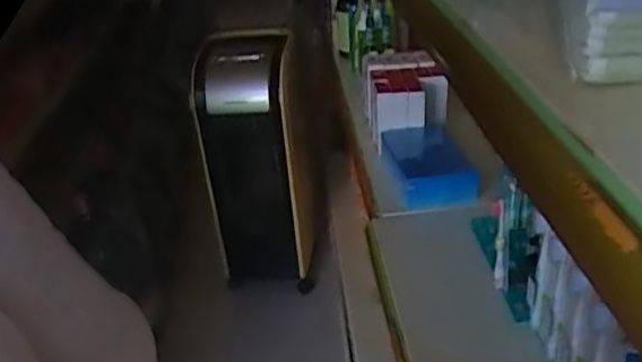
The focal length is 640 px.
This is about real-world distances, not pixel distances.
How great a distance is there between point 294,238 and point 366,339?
0.376m

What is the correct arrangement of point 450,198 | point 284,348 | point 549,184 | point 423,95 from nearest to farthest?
point 549,184, point 450,198, point 423,95, point 284,348

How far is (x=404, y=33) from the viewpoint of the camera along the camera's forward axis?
145.0 cm

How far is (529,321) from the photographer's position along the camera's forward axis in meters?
0.859

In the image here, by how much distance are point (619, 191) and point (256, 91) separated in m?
1.596

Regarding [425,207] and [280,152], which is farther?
[280,152]

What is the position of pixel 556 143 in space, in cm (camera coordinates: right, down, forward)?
(10.7, -1.7, 29.0)

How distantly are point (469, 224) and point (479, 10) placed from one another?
638 mm

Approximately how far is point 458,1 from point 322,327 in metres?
1.554

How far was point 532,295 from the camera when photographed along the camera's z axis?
2.662ft

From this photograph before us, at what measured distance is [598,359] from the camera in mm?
633

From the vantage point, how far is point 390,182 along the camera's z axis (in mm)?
1299

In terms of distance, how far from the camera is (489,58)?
384 millimetres

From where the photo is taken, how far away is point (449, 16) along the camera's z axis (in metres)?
0.470

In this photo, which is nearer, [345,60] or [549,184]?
[549,184]

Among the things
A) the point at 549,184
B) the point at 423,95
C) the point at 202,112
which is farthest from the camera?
the point at 202,112

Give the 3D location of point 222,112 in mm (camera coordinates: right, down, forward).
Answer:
(-277, -192, 1798)

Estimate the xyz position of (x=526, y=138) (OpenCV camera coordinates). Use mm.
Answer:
(102, -21, 319)

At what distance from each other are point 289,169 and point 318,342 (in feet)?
1.816

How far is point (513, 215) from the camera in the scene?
3.264 feet

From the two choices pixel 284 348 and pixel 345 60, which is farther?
pixel 284 348

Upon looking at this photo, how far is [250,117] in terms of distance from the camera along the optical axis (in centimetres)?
184.8

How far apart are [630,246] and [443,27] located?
26.7 centimetres
